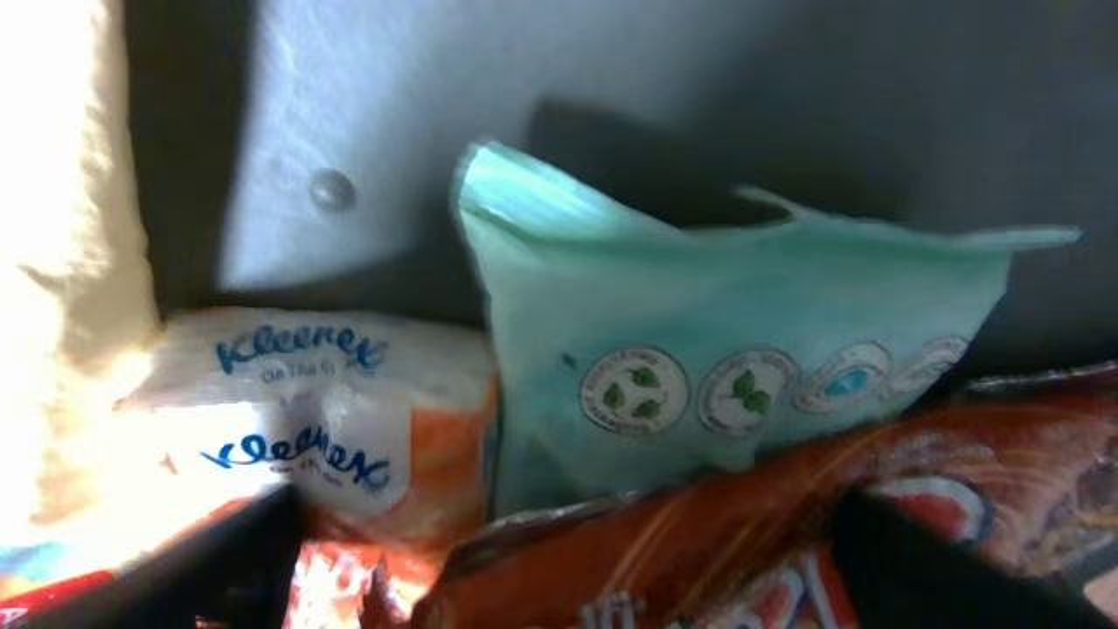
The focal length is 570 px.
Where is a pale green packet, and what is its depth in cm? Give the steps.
Pixel: (704, 346)
Edges: (492, 329), (1009, 262)
Apparent span = sqrt((1009 - 492)^2 + (329 - 262)^2) = 521 px
Physical span ≈ 7.4 cm
Depth = focal length * physical span / apparent span = 570 * 7.4 / 521 = 8.1 cm
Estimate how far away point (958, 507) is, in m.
0.093
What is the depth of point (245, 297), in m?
0.088
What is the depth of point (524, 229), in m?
0.072
